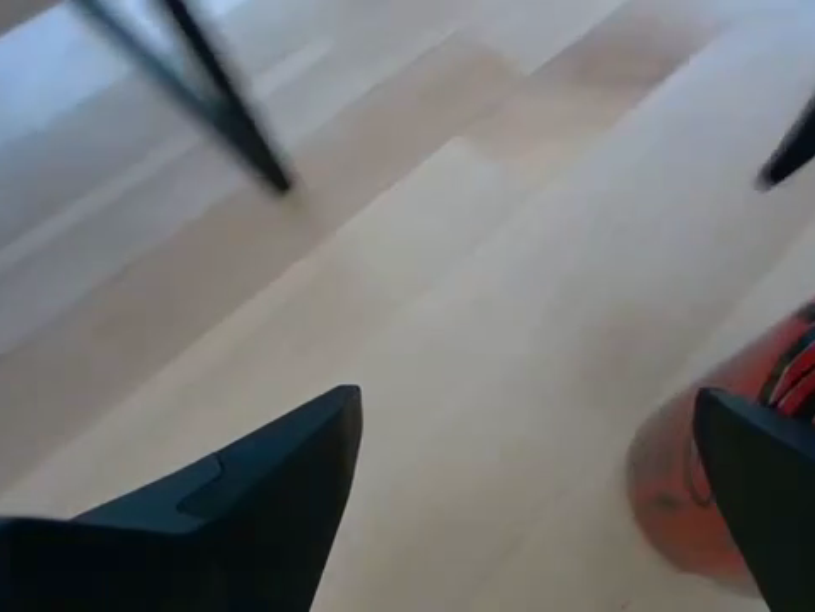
Question for the scene: gripper goes 0.04 m ahead in its facing direction — is the red can at (673,512) still beyond it? (yes/no)
=> yes
What is the lateral distance, with direction, from the gripper tips to the red can at (673,512) (m)? Digits only. Use signs: + is right.
=> 0.059
How much do I need to move up or down, in my own frame, to center the gripper on the red can at (673,512) (m)? Digits only. Use signs: + is down.
=> 0.077
